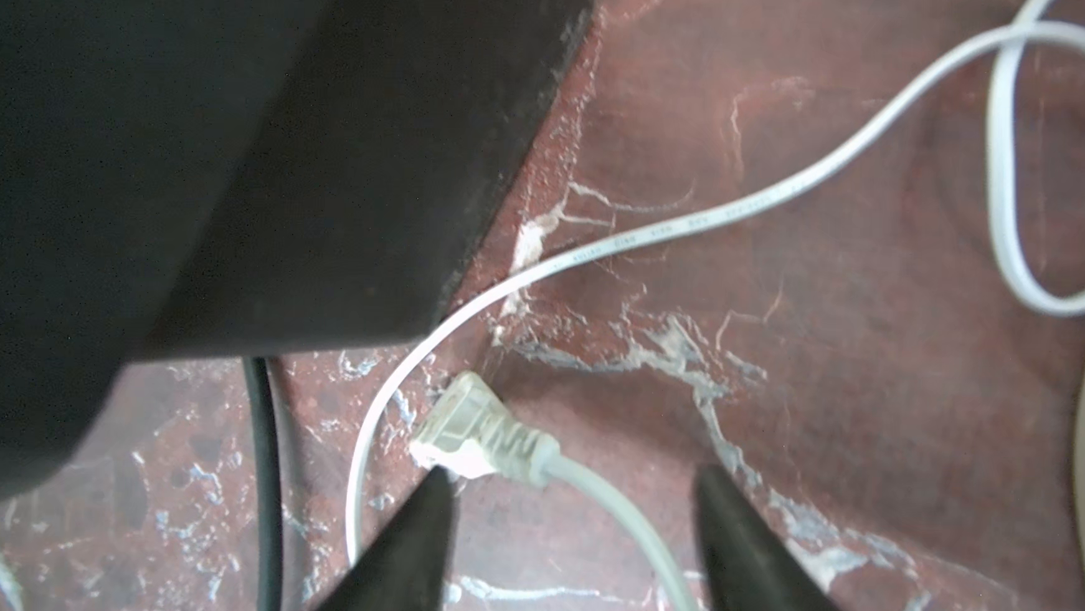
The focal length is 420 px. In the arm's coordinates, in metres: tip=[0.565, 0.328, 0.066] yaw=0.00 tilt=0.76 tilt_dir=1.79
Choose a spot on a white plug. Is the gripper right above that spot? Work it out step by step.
White plug: at (478, 434)
Going straight down, the gripper lands at: (603, 454)
Gap right in the picture: about -0.031 m
Gap up in the picture: about 0.008 m
Picture right, in the arm's axes = (cos(yaw), sin(yaw)) = (cos(0.00), sin(0.00)) = (1.000, 0.000)
Picture up, in the arm's axes = (-sin(yaw), cos(yaw)) = (0.000, 1.000)
Move = gap right * picture right + gap up * picture up = -0.031 * (1.000, 0.000) + 0.008 * (0.000, 1.000) = (-0.031, 0.008) m
Target = tip + move = (0.565, 0.328) + (-0.031, 0.008) = (0.534, 0.336) m
Length of the move = sqrt((-0.031)^2 + 0.008^2) = 0.032 m
Lined up (within 0.02 m)? 0.032 >= 0.02, so no
